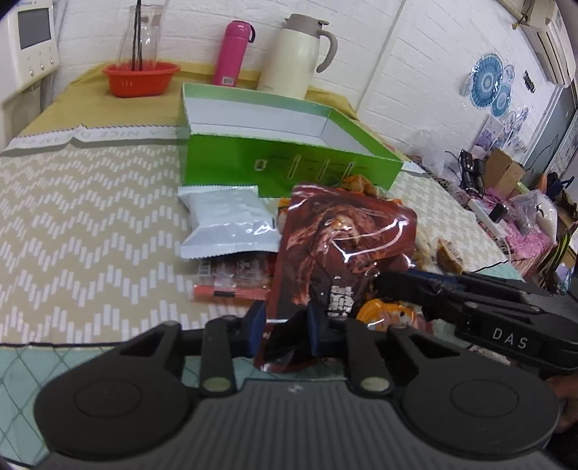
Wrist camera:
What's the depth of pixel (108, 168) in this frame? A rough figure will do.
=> 0.24 m
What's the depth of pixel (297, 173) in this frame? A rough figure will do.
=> 0.28 m
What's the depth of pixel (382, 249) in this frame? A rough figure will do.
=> 0.17 m
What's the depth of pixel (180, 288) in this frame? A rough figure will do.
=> 0.18 m
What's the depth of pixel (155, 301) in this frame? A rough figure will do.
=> 0.16 m
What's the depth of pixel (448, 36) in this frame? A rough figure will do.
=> 0.69 m
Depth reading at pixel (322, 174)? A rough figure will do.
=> 0.30 m
